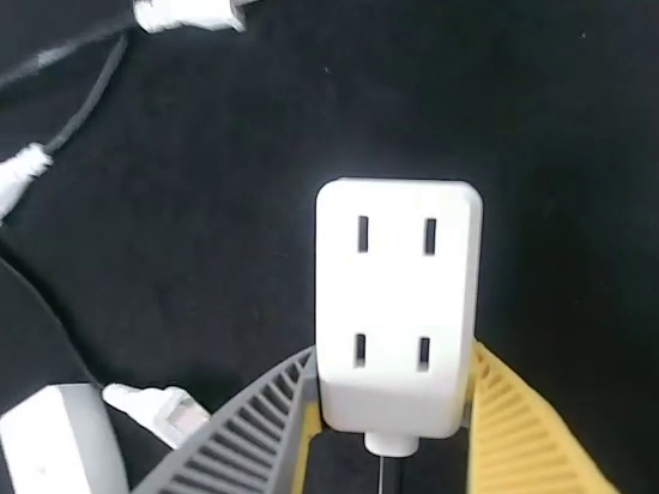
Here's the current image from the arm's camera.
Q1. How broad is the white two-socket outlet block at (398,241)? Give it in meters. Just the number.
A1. 0.032

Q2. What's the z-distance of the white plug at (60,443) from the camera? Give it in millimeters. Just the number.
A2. 182

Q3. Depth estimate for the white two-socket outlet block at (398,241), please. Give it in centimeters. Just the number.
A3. 10.8

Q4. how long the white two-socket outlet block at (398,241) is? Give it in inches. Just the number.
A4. 2.3

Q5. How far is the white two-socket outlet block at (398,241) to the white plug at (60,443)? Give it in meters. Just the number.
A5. 0.145

